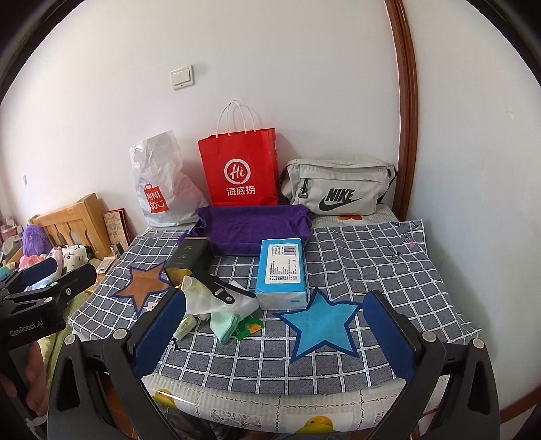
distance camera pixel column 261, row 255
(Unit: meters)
0.436
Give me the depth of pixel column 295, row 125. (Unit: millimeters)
651
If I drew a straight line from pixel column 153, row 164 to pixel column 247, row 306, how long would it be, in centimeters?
50.2
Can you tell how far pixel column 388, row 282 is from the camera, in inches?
15.7
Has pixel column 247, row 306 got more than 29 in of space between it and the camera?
No.
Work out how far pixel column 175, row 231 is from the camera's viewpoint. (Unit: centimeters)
65.3
